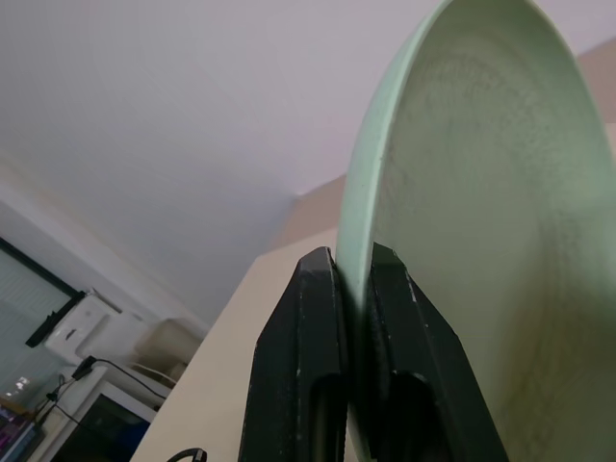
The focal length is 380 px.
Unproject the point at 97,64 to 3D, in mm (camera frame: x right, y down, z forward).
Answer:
(-444, -359, 814)

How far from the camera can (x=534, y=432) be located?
133 mm

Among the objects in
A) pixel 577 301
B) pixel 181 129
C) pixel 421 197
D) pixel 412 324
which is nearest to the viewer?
pixel 412 324

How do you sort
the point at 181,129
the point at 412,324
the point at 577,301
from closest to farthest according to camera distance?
the point at 412,324
the point at 577,301
the point at 181,129

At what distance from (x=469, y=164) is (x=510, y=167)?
34 mm

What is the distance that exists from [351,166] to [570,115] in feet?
0.483

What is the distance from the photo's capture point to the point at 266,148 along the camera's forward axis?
81.8cm

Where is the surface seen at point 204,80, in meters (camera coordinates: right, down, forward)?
(-0.198, -0.302, 0.761)

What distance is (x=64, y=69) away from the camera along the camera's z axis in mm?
845

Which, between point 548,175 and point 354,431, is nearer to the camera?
point 354,431

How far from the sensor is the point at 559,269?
6.91 inches

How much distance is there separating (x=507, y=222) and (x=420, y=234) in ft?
0.227

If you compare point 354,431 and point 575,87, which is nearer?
point 354,431

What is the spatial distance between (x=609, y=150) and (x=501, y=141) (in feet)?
0.184

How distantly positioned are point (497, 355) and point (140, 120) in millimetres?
897

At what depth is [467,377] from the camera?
0.061 metres

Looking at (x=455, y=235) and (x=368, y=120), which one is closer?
(x=368, y=120)

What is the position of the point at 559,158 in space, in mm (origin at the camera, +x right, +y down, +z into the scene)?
(121, -34, 177)

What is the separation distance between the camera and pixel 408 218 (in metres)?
0.117

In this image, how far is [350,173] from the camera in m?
0.080

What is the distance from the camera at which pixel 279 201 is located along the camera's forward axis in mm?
911

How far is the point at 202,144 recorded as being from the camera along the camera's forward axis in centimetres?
86.0

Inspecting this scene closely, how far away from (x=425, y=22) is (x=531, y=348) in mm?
135
